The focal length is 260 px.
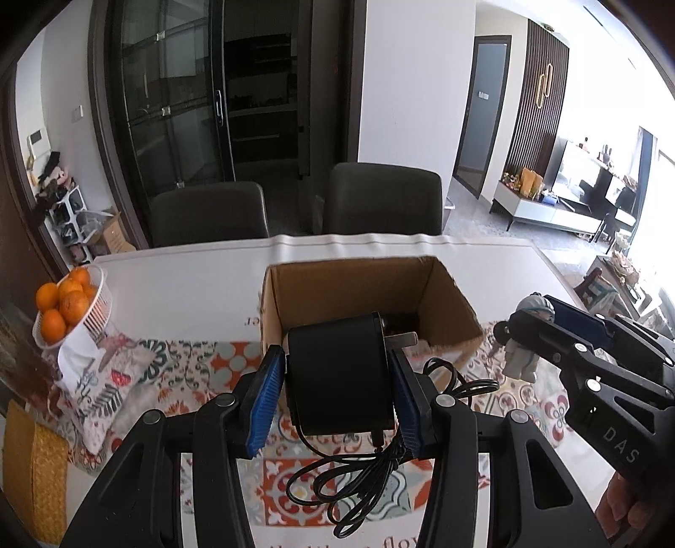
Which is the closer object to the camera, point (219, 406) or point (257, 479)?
point (219, 406)

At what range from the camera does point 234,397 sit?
77 mm

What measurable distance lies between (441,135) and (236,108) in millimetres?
2594

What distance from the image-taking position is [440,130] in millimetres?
1172

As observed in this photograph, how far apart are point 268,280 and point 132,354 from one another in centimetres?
27.9

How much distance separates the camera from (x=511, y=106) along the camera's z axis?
5.411 ft

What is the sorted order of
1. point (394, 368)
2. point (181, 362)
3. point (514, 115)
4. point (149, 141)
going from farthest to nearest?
point (514, 115) → point (149, 141) → point (181, 362) → point (394, 368)

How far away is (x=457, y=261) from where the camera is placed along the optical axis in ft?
1.923

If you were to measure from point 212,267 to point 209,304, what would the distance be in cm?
11.2

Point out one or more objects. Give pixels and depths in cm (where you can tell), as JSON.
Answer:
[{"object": "white table", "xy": [190, 287], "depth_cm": 49.8}, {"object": "patterned cloth bag", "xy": [106, 380]}, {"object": "open cardboard box", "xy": [367, 295], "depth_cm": 37.8}, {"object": "black power adapter", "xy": [340, 375], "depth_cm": 10.2}]

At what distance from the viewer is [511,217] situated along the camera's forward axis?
6.813 ft

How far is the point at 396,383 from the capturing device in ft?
0.311

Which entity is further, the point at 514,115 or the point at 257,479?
the point at 514,115

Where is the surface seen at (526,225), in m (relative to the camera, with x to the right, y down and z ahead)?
(2.161, -0.693, 2.273)

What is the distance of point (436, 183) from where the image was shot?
74.1 cm

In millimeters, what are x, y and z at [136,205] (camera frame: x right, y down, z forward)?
(-1368, -561, 1347)

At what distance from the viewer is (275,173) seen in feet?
9.073

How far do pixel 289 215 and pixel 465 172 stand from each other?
282.9cm
